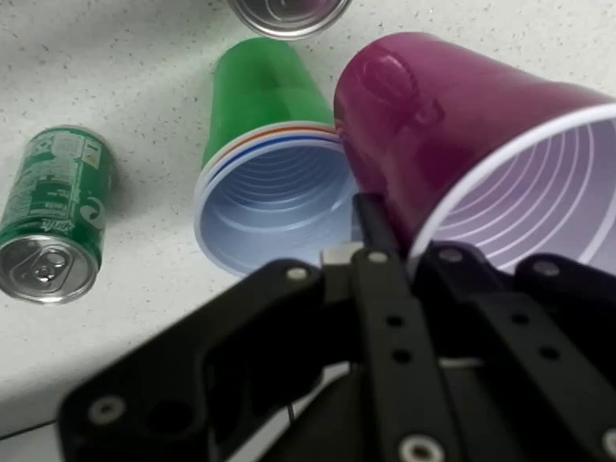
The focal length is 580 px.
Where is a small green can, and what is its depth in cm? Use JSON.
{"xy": [47, 241], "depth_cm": 30.4}
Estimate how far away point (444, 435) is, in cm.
7.2
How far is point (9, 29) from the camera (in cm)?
33.5
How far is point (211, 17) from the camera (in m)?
0.344
